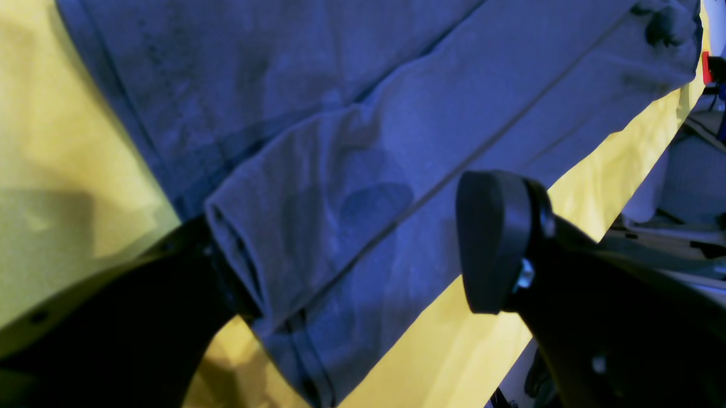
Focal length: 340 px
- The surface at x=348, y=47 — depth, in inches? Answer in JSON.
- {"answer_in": 5.8}
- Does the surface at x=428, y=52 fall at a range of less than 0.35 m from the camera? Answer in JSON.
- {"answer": true}
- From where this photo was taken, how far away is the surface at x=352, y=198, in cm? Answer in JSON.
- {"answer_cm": 13.1}
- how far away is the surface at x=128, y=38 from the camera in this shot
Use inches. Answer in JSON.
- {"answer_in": 4.2}
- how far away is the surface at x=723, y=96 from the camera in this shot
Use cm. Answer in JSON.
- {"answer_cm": 53.3}
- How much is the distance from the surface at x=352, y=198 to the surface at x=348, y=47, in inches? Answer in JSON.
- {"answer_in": 2.7}
